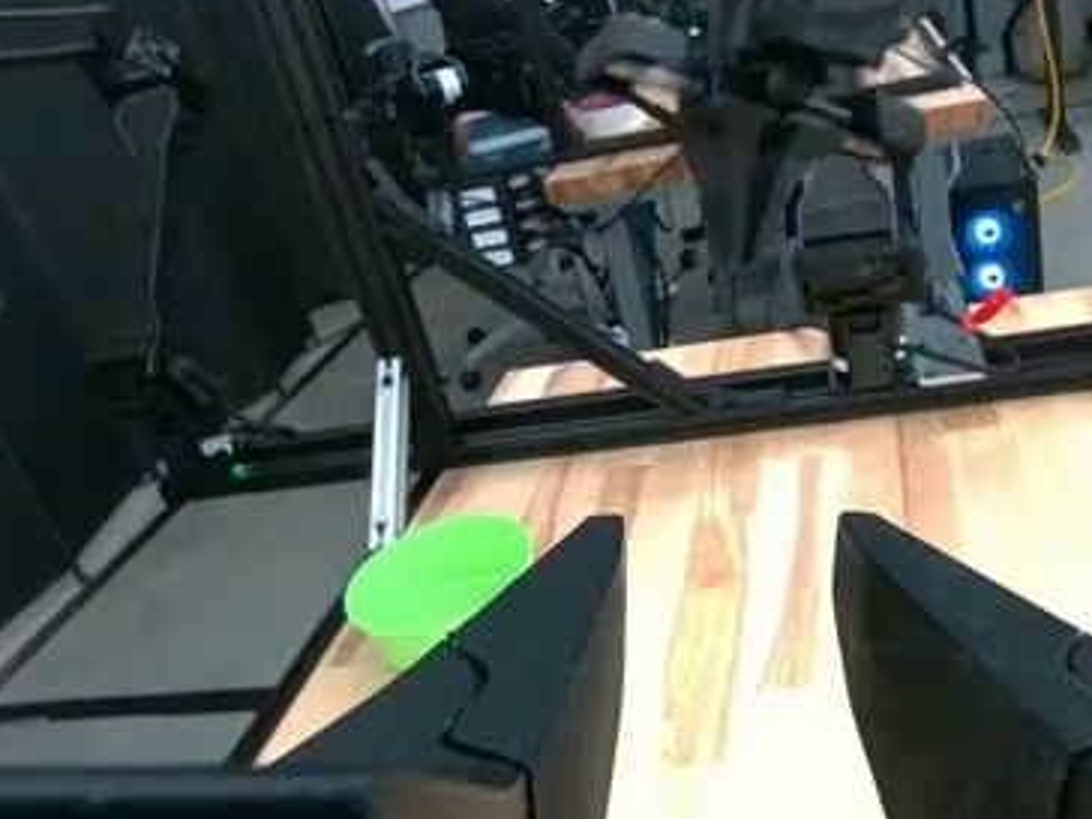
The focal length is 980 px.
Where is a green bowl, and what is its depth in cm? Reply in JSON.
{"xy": [436, 574], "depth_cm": 63.6}
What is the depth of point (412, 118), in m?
1.866
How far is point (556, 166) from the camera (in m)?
1.995
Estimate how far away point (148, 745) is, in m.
2.161
